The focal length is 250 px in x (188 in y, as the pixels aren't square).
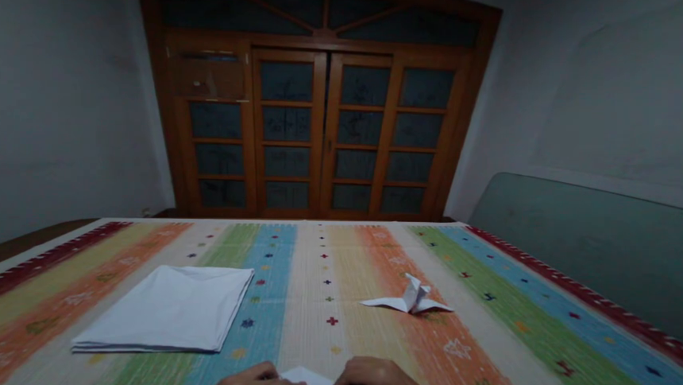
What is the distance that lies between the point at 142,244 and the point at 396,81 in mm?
2156

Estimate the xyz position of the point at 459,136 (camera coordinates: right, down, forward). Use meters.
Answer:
(1.086, -0.689, 2.338)

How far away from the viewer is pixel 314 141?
217.7 cm

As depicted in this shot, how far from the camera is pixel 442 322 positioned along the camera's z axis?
0.474m

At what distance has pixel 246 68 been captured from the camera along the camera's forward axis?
1.820 m

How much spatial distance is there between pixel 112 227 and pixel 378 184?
79.87 inches

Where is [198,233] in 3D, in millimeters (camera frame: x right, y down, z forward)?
(-455, 171, 762)

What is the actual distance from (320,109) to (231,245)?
1761mm

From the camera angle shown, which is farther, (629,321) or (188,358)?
(629,321)

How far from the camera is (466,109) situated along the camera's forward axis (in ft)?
7.229

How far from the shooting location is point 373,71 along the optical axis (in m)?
1.951

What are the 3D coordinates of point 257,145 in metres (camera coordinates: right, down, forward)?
(-0.770, -0.569, 2.207)

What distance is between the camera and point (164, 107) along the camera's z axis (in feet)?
6.205

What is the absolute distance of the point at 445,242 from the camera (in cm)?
83.2

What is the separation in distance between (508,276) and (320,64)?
6.740 feet

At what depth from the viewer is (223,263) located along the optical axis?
1.997 ft

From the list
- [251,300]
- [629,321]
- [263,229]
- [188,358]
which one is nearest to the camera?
[188,358]

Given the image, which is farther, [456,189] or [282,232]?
[456,189]

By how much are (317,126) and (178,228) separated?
5.378 feet

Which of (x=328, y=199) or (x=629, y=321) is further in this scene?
(x=328, y=199)

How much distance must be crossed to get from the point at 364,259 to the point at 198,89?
2108mm

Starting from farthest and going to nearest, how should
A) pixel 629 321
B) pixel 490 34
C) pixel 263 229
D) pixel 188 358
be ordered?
pixel 490 34, pixel 263 229, pixel 629 321, pixel 188 358

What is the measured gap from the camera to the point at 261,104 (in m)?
1.982
